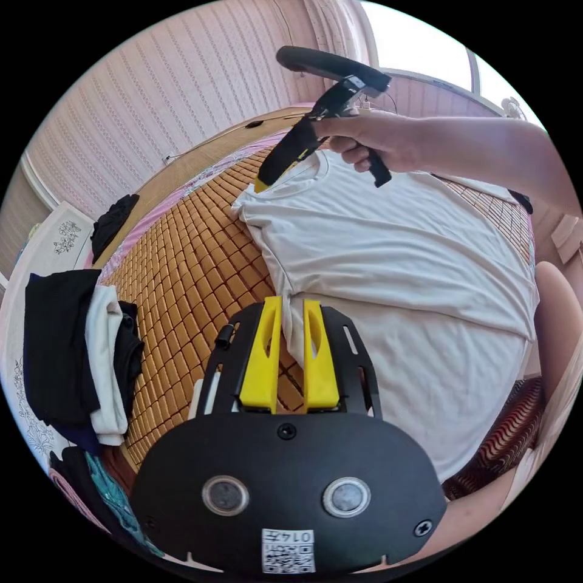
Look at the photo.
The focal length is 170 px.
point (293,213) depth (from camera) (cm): 30.3
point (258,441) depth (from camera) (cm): 4.2
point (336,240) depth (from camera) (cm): 25.8
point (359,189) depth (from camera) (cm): 30.7
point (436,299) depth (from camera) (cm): 18.7
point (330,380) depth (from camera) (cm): 6.8
